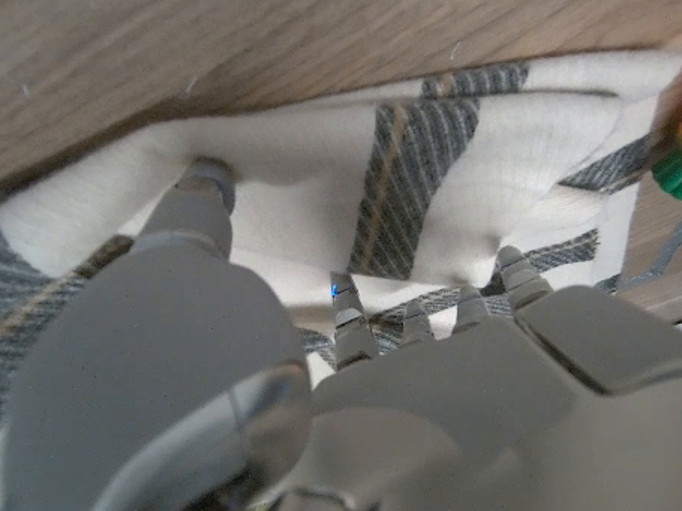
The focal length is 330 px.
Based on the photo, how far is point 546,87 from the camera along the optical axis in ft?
0.45

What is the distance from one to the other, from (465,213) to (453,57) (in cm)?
6.4

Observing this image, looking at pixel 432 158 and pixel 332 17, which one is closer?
pixel 332 17

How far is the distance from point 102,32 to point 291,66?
0.06 meters

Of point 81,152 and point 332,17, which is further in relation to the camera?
point 81,152

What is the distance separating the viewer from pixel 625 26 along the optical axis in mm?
126

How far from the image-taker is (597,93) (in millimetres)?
138

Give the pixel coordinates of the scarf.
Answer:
(391, 168)

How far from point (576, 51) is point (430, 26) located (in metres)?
0.07

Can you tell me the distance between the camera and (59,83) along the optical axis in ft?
0.39

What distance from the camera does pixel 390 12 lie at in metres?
0.11

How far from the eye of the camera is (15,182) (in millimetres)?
142

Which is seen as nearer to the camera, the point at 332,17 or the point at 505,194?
the point at 332,17

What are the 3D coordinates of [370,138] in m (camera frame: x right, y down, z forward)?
(0.012, -0.042, 0.132)

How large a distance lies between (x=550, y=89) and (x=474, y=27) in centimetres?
4.5

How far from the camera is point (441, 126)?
0.14 meters

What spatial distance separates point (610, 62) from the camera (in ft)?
0.43

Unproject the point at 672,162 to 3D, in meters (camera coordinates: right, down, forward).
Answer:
(0.178, -0.046, 0.166)
